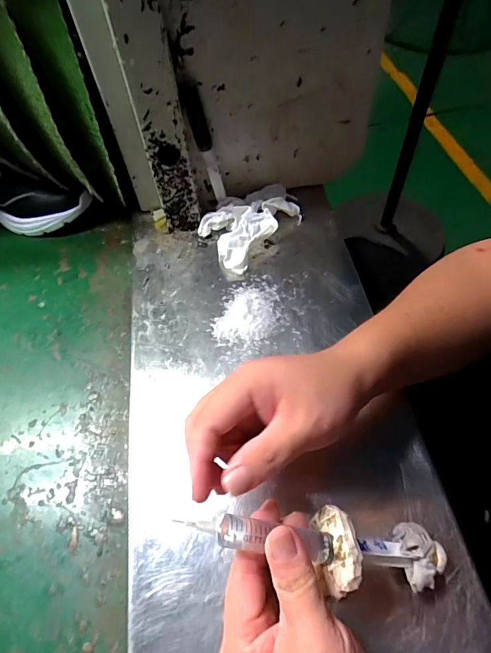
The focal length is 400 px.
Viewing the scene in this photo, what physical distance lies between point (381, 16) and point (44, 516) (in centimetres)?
50.8

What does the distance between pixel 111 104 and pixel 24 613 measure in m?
0.424

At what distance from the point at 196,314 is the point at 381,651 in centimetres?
29.5

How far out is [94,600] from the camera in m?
0.297

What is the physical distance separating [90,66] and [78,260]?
20.6 centimetres

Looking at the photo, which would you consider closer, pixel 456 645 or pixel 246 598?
pixel 246 598

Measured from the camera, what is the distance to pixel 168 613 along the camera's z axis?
263 mm

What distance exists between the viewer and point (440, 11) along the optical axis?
0.782m

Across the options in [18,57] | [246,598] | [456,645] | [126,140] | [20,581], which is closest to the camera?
[246,598]

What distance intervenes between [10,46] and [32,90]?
0.112ft

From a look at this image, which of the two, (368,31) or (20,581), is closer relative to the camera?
(20,581)

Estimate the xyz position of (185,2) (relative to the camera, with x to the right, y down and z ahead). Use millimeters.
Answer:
(-47, -252, 312)

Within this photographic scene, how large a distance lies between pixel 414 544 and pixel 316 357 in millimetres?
133

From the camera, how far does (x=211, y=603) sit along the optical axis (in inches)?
10.40

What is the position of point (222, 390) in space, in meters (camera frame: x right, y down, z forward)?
(-0.014, 0.038, 0.235)

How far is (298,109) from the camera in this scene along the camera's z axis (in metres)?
0.401

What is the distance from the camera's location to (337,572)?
218 millimetres

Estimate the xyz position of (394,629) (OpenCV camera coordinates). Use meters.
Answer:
(0.094, 0.192, 0.252)

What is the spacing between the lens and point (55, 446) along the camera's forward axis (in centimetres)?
35.9

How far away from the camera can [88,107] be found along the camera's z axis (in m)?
0.371

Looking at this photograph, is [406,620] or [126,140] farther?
[126,140]

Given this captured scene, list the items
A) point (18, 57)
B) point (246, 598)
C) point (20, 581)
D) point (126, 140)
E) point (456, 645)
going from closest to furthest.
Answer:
point (246, 598), point (456, 645), point (20, 581), point (18, 57), point (126, 140)

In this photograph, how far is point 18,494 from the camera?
13.24 inches
